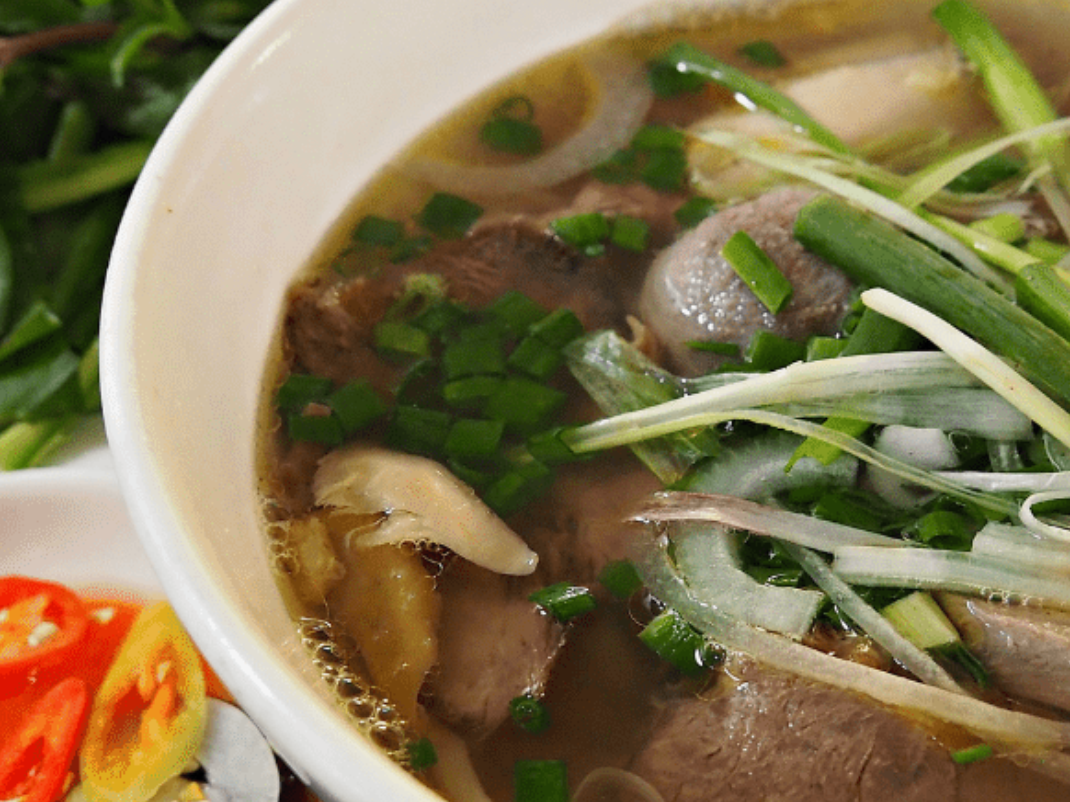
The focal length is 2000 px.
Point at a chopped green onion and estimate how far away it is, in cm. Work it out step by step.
Position in the image: (745, 91)
Endpoints: (666, 50), (848, 148)
Size in the image = √((848 − 666)² + (148 − 50)²) = 207 px
Actual size ≈ 2.8 cm
Distance from the camera = focal length × actual size / size in the image = 2000 × 2.8 / 207 = 27.1 cm
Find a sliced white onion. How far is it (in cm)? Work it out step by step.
Position in the image: (570, 151)
Endpoints: (440, 188), (649, 92)
Size in the image = √((649 − 440)² + (188 − 92)²) = 230 px
Actual size ≈ 3.1 cm
Distance from the camera = focal length × actual size / size in the image = 2000 × 3.1 / 230 = 27.0 cm
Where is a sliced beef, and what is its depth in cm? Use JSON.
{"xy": [872, 801], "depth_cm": 20.4}
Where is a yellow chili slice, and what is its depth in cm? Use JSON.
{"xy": [144, 714], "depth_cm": 24.3}
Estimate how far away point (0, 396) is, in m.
0.29
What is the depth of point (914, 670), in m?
0.21
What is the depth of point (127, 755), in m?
0.24
